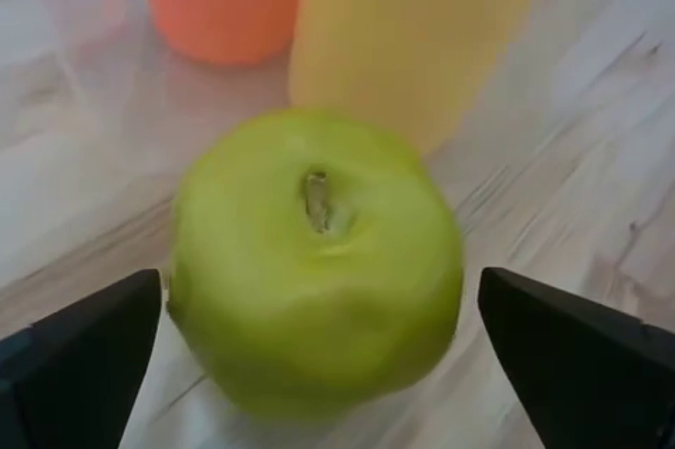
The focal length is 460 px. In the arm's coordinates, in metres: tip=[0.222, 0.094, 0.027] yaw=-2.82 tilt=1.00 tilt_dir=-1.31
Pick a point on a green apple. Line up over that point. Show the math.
Green apple: pixel (317, 277)
Where the gripper would land: (326, 289)
Offset right in the picture ≈ -0.007 m
Offset up in the picture ≈ -0.010 m (as if seen from straight overhead; perspective puts the point's pixel above the landing spot)
Picture right, in the arm's axes = (cos(yaw), sin(yaw)) = (cos(-2.82), sin(-2.82)) = (-0.949, -0.316)
Picture up, in the arm's axes = (-sin(yaw), cos(yaw)) = (0.316, -0.949)
Move = offset right × picture right + offset up × picture up = -0.007 × (-0.949, -0.316) + (-0.010) × (0.316, -0.949) = (0.003, 0.012) m
Goal = tip + move = (0.222, 0.094) + (0.003, 0.012) = (0.225, 0.106) m
Length of the move = √(0.003² + 0.012²) = 0.012 m
Lined up already (within 0.02 m)? 0.012 < 0.02, so yes
